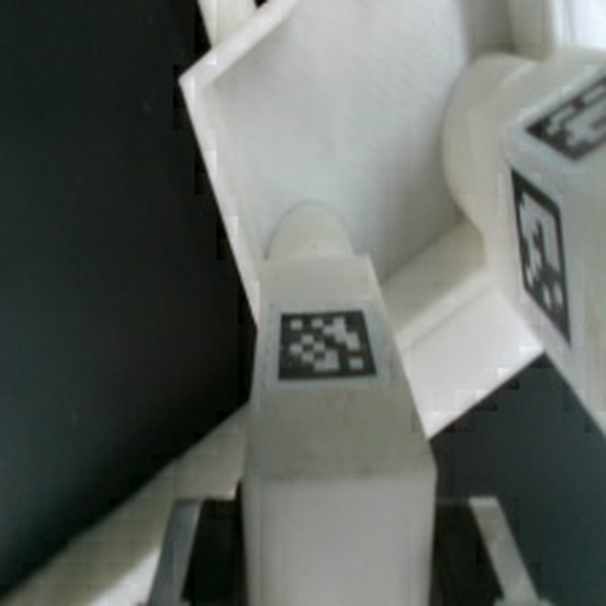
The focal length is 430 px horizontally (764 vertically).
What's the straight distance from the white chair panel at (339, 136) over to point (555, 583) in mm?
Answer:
157
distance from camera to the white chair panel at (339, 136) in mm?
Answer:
146
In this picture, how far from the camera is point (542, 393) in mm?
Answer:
176
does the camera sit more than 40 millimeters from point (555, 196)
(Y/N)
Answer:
Y
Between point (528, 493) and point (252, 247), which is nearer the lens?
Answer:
point (252, 247)
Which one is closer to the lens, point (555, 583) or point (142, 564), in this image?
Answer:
point (142, 564)
